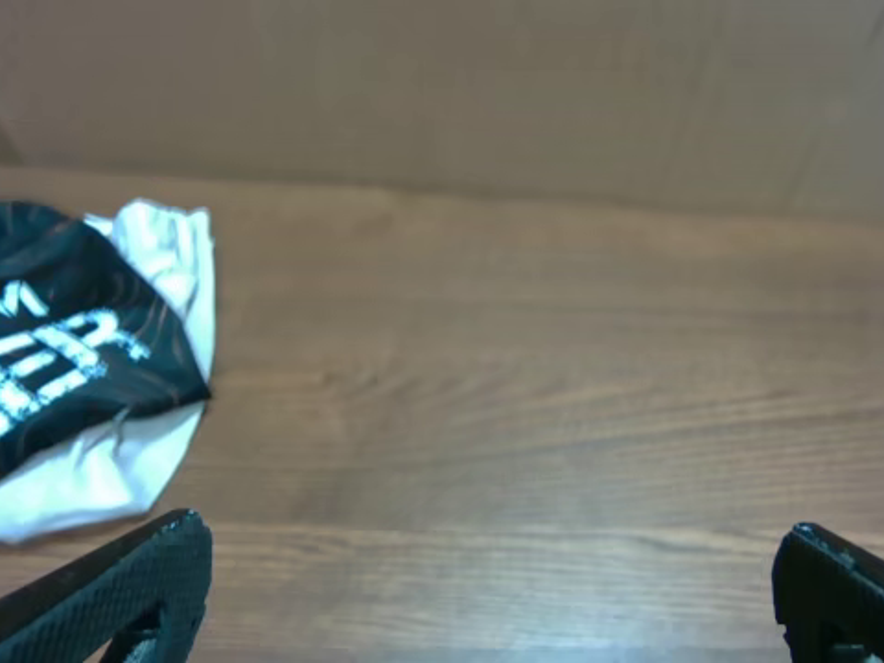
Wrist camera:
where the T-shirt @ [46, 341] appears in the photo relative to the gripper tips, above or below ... above
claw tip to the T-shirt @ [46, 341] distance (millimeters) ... 364
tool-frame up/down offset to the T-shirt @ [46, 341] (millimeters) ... down: 84
